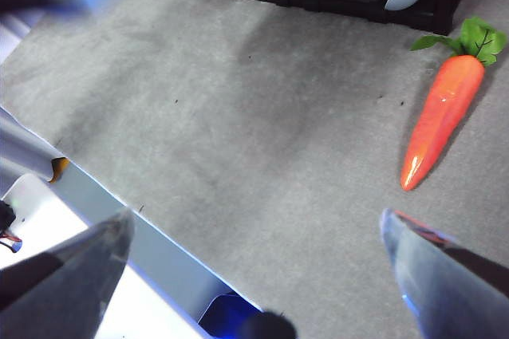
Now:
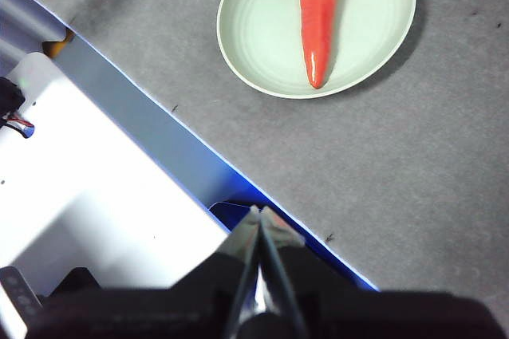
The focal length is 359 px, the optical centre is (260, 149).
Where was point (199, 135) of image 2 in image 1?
[163, 230]
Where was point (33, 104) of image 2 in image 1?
[23, 220]
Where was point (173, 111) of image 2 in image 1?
[140, 211]
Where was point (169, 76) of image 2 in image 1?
[137, 180]
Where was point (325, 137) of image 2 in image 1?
[270, 218]
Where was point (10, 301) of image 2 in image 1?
out of view
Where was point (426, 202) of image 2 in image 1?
[362, 268]
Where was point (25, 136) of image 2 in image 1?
[14, 251]
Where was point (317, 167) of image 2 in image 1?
[265, 247]
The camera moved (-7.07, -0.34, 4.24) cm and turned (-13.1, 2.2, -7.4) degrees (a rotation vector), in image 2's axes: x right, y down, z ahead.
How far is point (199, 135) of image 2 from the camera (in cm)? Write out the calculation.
Same point in image 1: (163, 230)
Lens distortion: small
With the camera's turn undone = (163, 230) rotated by (13.1, -2.2, 7.4) degrees = (146, 133)
Disparity in x = 146 - 199 = -53 px
Pixels from centre = 146 - 260 = -114 px
Depth = (focal length * move right - pixels from centre * move ahead) / disparity = (359 * (-7.07) - (-114) * 4.24) / (-53) = (-2538.13 - (-483.36)) / (-53) = -2054.77 / (-53) = 38.8 cm
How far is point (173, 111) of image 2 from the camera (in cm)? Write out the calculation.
Same point in image 1: (140, 211)
Lens distortion: small
With the camera's turn undone = (140, 211) rotated by (13.1, -2.2, 7.4) degrees = (124, 112)
Disparity in x = 124 - 173 = -49 px
Pixels from centre = 124 - 260 = -136 px
Depth = (focal length * move right - pixels from centre * move ahead) / disparity = (359 * (-7.07) - (-136) * 4.24) / (-49) = (-2538.13 - (-576.64)) / (-49) = -1961.49 / (-49) = 40.0 cm
